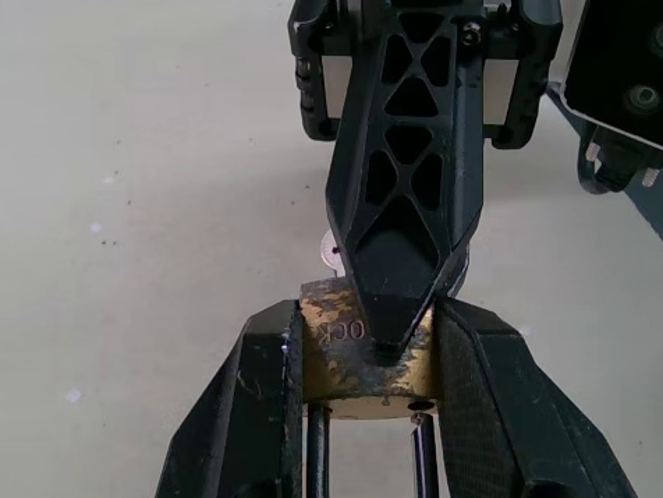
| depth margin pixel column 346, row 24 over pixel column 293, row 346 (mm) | 46 |
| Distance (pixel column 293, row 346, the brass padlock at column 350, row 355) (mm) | 13 |
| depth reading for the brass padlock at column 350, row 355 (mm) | 91 |
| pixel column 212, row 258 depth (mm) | 252 |
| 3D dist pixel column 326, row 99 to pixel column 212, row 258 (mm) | 130 |
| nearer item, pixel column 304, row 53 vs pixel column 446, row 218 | pixel column 446, row 218 |
